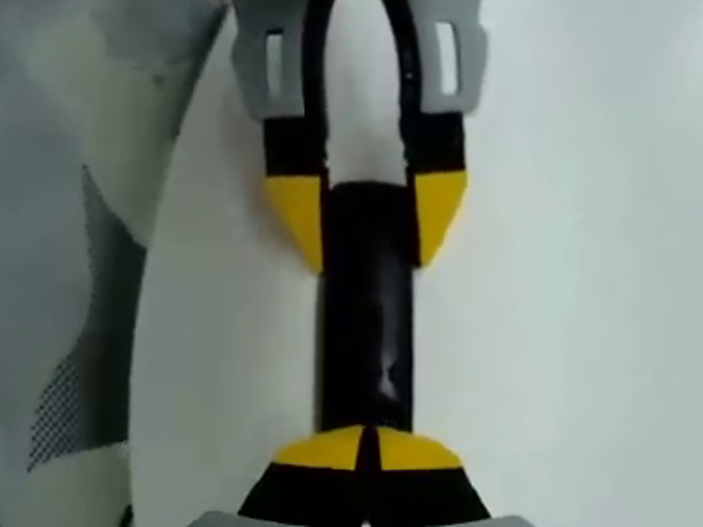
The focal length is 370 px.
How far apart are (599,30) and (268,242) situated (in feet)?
1.029

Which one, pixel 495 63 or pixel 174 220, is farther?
pixel 495 63

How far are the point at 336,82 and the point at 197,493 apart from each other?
23.6cm

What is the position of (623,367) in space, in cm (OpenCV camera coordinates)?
(14.3, 5.7, 15.0)

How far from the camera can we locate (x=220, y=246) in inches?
6.86

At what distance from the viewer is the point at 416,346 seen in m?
0.160

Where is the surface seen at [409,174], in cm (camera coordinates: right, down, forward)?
(2.3, -3.4, 13.9)

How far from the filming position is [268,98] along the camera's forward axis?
122 mm

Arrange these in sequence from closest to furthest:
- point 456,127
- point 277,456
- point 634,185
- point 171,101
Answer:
point 277,456, point 456,127, point 634,185, point 171,101

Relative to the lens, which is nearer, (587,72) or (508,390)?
(508,390)

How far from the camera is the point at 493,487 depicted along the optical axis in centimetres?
14.1

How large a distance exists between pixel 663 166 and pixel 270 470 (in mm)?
278

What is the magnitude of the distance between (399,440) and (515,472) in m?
0.096

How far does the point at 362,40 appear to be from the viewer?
8.17 inches

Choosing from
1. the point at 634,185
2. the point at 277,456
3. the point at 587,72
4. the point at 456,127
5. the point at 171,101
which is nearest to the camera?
the point at 277,456

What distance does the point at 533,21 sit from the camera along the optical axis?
0.212 m

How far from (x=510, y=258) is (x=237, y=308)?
0.436ft

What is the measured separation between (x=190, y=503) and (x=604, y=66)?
0.386 m

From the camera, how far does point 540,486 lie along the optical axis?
139 mm

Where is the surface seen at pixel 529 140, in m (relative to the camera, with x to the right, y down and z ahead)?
(0.102, -0.070, 0.184)

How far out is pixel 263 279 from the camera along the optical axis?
0.169 m

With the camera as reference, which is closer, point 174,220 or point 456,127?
point 456,127

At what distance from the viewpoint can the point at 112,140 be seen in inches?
33.85
